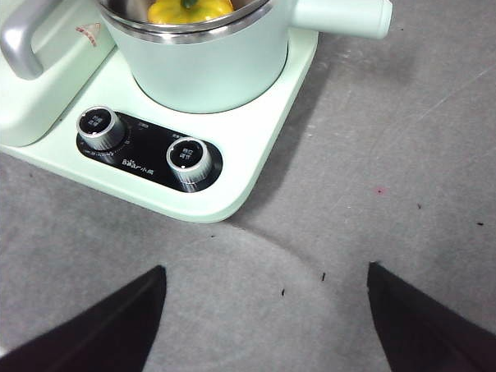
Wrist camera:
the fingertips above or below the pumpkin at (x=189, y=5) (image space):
Below.
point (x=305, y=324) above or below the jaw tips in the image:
Below.
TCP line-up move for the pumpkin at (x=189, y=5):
6.5 centimetres to the left, 10.2 centimetres up.
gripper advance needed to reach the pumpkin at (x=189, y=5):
25.0 centimetres.
